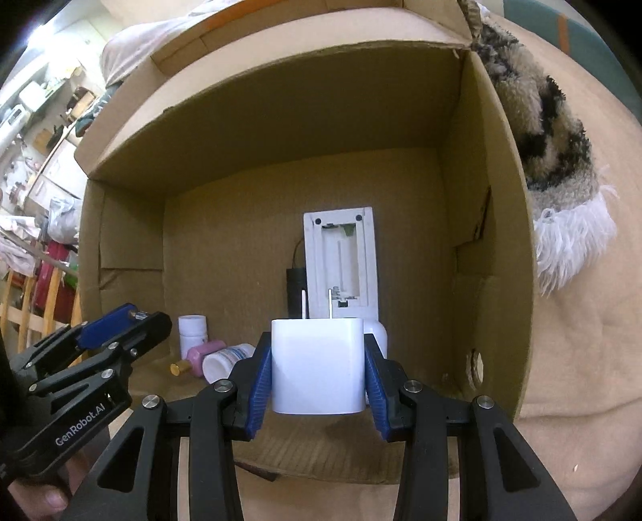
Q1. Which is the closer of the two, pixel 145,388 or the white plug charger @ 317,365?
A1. white plug charger @ 317,365

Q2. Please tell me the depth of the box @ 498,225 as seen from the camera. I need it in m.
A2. 0.079

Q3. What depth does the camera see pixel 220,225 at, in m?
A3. 0.201

